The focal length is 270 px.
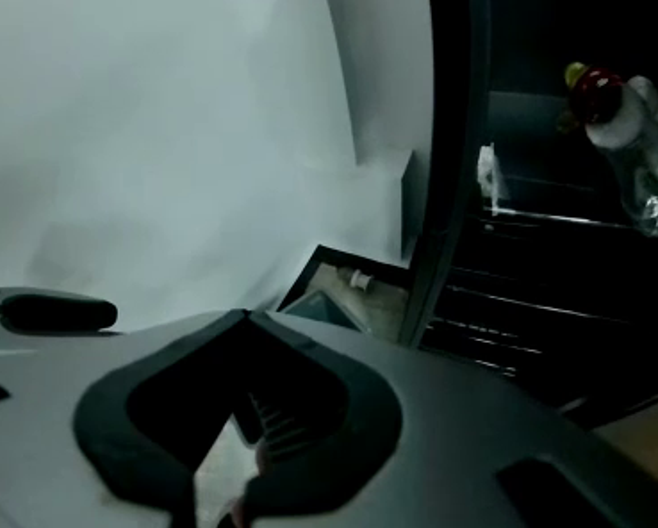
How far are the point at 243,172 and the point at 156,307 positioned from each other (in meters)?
0.295

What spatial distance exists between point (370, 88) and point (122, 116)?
0.473 m

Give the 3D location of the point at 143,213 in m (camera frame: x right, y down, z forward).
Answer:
(-0.257, -0.060, 0.315)

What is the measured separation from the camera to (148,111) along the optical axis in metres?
0.263

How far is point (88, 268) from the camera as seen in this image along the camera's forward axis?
10.37 inches

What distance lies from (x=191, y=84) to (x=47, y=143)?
23.0 centimetres

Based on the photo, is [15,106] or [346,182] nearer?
[15,106]

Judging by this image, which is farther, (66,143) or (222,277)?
(222,277)

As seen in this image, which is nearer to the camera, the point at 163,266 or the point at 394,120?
the point at 163,266

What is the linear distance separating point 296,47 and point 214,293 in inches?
19.90

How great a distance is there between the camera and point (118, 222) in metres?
0.283

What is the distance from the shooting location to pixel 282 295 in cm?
76.3

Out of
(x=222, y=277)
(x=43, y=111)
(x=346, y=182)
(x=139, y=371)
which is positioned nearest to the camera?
(x=139, y=371)

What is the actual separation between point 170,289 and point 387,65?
0.578 metres

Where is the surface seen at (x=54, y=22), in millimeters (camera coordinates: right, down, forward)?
(-278, -240, 106)

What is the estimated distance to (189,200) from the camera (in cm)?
38.4

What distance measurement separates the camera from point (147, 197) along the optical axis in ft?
1.021

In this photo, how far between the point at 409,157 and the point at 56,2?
67.2 cm

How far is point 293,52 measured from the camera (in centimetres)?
39.6

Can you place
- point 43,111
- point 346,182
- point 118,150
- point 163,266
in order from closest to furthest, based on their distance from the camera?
point 43,111 → point 118,150 → point 163,266 → point 346,182

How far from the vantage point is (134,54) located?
208mm

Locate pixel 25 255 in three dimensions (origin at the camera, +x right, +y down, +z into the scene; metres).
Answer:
(-0.327, 0.018, 0.185)

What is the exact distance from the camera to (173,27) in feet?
0.775
